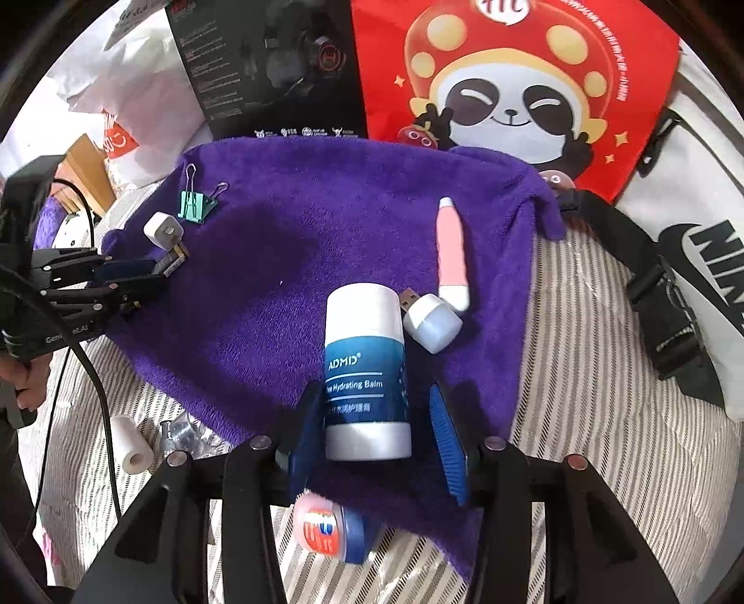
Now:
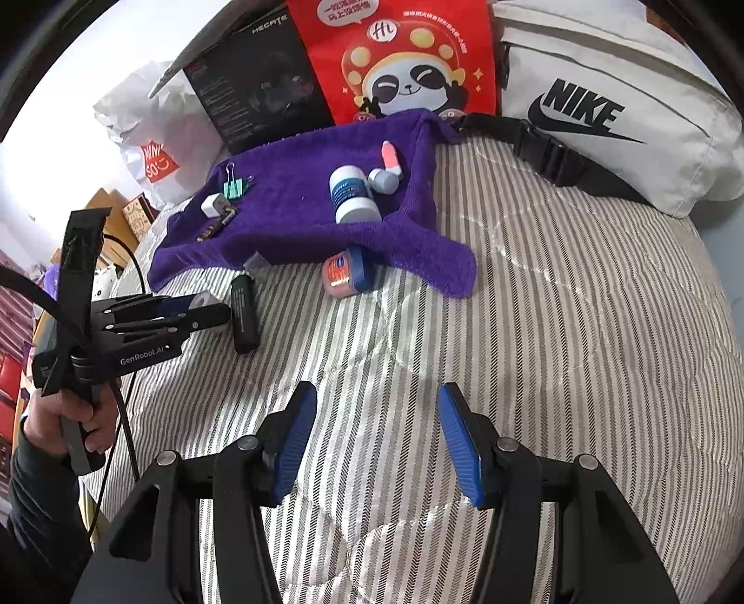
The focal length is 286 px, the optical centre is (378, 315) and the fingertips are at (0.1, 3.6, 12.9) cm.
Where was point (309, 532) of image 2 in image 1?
out of view
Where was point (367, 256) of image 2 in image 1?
[370, 518]
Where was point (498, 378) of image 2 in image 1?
out of view
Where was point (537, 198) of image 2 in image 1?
[634, 401]
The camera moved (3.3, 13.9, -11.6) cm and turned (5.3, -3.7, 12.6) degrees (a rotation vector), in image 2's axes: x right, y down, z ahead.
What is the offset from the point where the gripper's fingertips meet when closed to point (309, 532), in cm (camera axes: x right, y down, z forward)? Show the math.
In image 1: out of view, so can't triangulate
Depth ≈ 13.3 cm
Right of the camera ≈ -4.2 cm
Down from the camera ≈ 13.1 cm
From the fingertips = (right, down, depth) − fingertips = (-4.2, 13.1, 13.3) − (0.1, 3.6, 12.9) = (-4.3, 9.5, 0.4) cm
Between the fingers? no
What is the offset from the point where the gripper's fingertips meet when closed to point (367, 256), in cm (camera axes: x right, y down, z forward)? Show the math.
In image 1: (370, 518)
Lens distortion: too large to triangulate
Depth ≈ 20.9 cm
Right of the camera = (x − centre x) × depth / focal length = (367 − 378) × 20.9 / 286 = -0.8 cm
Down from the camera = (y − centre y) × depth / focal length = (256 − 315) × 20.9 / 286 = -4.3 cm
From the fingertips = (right, down, depth) − fingertips = (-0.8, -4.3, 20.9) − (0.1, 3.6, 12.9) = (-0.9, -7.9, 8.0) cm
Between the fingers? no
